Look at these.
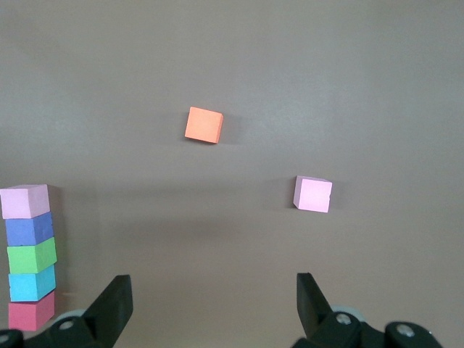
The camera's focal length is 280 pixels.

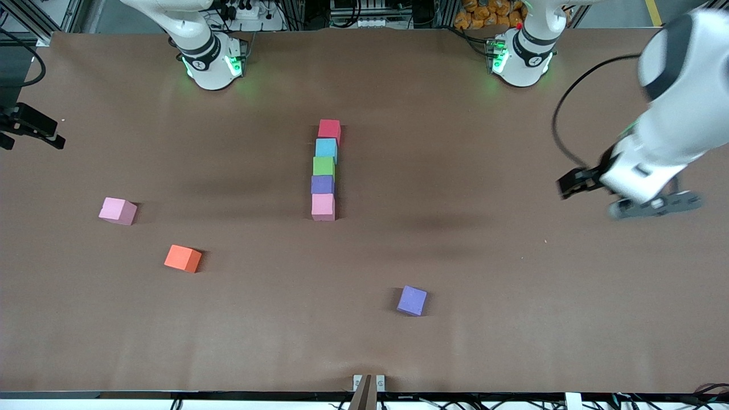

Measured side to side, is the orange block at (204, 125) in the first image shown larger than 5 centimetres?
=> Yes.
